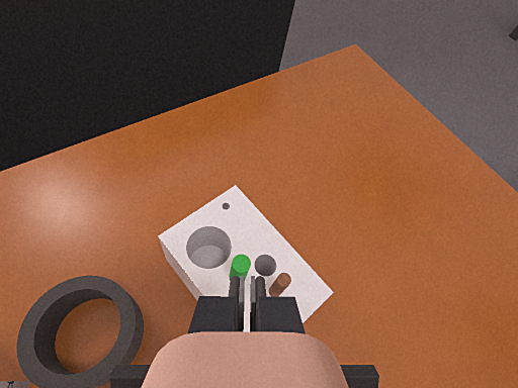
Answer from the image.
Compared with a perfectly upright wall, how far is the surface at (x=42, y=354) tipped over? 0 degrees
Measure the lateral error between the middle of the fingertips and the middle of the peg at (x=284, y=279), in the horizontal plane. 5.6 cm
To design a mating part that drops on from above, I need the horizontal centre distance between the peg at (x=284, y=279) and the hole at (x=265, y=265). 2.8 cm
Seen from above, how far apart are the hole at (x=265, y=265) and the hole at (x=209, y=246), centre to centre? 6.1 cm
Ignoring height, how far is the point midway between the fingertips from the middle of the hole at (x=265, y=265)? 7.1 cm
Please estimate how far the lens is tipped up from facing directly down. 30 degrees
